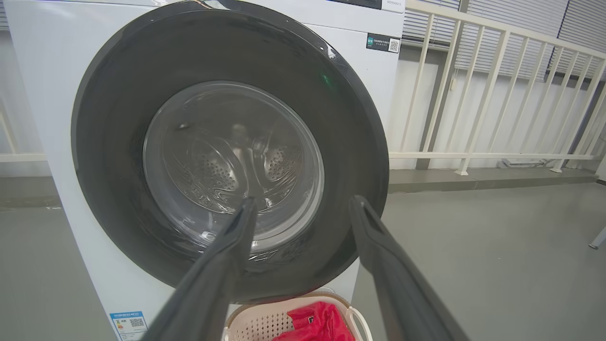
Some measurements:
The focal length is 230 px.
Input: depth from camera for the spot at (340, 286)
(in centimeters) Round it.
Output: 64 centimeters.
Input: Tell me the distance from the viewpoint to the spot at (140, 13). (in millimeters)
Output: 324 millimeters.
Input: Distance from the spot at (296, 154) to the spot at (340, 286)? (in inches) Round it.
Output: 16 inches.
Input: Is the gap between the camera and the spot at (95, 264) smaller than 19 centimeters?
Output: No.
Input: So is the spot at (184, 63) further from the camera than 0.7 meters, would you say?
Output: No.
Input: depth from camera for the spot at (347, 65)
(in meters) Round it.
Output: 0.30 meters.
